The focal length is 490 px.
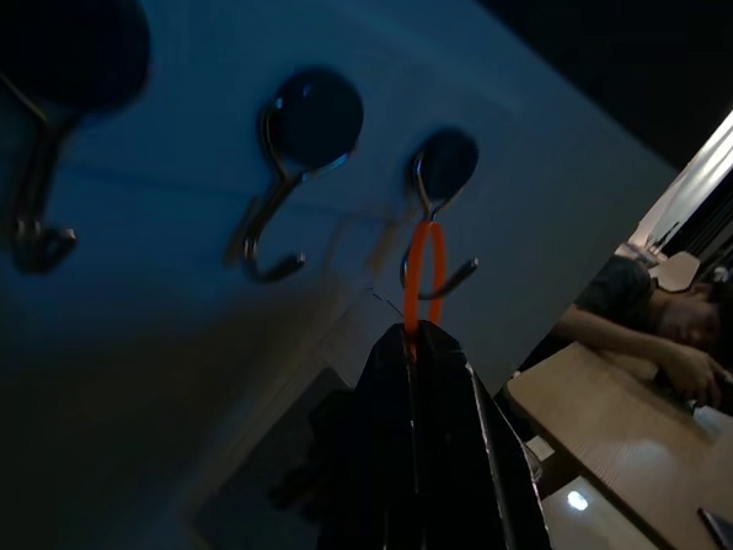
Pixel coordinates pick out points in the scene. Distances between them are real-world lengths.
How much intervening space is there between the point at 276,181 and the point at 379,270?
0.160 feet

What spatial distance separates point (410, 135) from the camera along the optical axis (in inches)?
4.41

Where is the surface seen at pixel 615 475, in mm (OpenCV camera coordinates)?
(333, 268, 641)

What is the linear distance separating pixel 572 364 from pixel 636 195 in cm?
68.5

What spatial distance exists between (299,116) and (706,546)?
2.560ft

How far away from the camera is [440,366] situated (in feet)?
0.288

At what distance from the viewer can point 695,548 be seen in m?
0.596

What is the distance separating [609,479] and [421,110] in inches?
26.46

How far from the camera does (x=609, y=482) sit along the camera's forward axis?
2.034 ft

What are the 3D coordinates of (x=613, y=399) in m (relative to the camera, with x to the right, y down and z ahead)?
(0.425, 0.214, 0.831)

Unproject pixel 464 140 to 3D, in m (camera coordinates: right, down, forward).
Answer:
(0.025, -0.034, 0.126)

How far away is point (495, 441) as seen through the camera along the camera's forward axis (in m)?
0.074

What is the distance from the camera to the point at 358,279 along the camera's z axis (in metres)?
0.134

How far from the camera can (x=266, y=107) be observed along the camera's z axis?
8.6 centimetres

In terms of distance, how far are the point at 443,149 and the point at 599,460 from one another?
0.666 meters

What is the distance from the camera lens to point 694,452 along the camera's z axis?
0.821m

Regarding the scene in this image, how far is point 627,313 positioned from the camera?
94.1cm
